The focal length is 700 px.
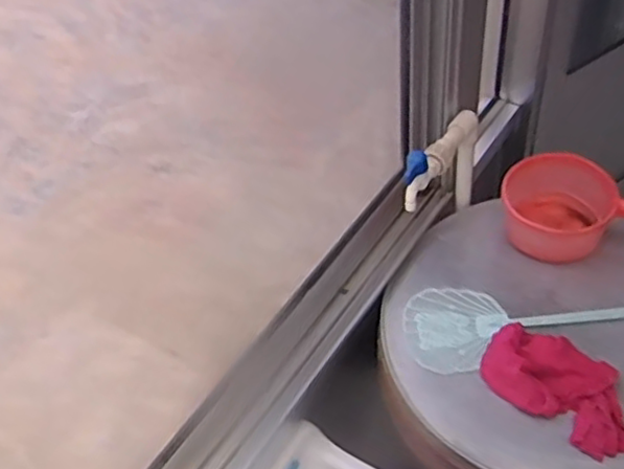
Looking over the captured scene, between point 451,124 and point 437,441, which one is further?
point 451,124

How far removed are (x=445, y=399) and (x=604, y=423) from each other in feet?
0.65

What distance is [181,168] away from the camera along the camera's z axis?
2328 mm

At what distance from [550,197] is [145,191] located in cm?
145.7

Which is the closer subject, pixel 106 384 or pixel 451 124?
pixel 451 124

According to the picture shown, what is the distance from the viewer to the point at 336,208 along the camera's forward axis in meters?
2.19

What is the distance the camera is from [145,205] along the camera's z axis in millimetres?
2213

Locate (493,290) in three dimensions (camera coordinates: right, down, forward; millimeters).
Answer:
(276, 85, 1051)

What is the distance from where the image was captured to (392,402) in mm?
960

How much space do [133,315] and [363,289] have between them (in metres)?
0.99

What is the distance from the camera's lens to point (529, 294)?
103.7 cm

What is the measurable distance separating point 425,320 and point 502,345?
122mm

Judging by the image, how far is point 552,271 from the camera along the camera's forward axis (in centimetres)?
105.8

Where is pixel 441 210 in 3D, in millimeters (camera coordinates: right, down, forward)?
(226, -41, 1210)

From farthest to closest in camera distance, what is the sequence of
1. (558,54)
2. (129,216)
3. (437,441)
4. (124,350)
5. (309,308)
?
(129,216) → (124,350) → (558,54) → (309,308) → (437,441)

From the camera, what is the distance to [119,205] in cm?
222.3

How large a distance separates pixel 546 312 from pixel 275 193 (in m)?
1.29

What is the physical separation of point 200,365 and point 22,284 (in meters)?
0.62

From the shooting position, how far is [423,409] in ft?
2.98

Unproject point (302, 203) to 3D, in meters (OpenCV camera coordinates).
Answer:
(-0.029, -0.097, 2.195)

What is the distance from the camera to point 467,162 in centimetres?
115.6

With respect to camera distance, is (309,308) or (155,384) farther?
(155,384)

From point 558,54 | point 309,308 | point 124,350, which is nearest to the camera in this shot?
point 309,308
